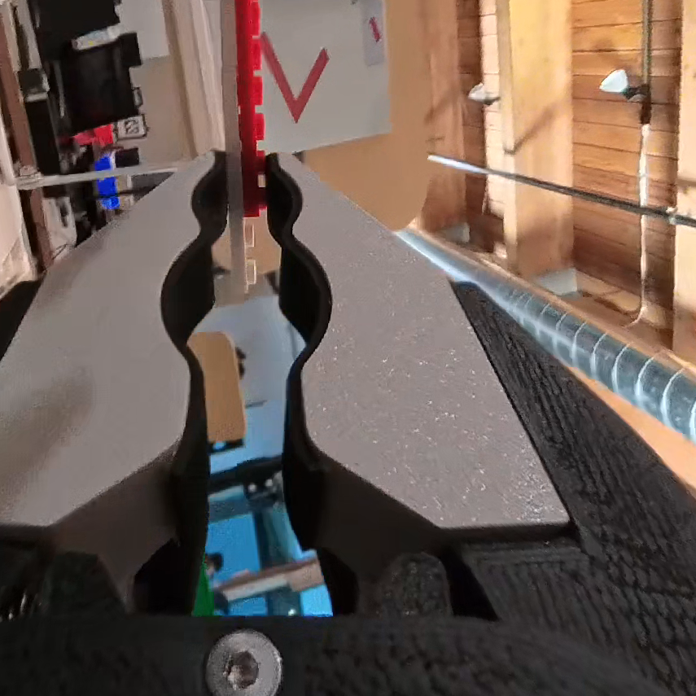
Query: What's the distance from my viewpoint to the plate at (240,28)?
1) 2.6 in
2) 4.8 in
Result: 2) 4.8 in
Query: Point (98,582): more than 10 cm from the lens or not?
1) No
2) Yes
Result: 1) No
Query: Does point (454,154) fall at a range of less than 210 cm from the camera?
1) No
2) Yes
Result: 1) No
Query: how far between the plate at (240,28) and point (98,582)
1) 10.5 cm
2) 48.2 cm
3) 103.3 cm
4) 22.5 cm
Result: 1) 10.5 cm
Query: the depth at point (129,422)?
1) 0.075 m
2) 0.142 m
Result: 1) 0.075 m
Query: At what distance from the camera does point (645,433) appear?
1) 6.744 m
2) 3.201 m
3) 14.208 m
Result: 2) 3.201 m
